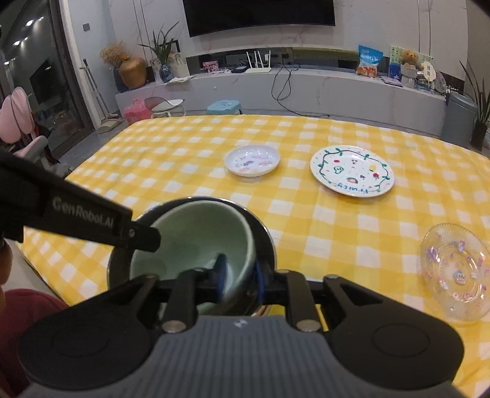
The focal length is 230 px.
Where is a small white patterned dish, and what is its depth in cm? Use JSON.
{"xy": [249, 160], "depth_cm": 41.5}
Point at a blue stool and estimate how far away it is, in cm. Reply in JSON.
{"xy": [225, 107], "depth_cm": 147.6}
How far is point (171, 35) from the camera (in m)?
1.692
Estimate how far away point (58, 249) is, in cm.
31.2
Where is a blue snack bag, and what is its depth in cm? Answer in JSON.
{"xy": [370, 57], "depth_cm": 127.0}
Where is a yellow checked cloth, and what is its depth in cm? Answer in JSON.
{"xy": [322, 231], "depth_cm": 28.0}
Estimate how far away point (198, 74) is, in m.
1.848
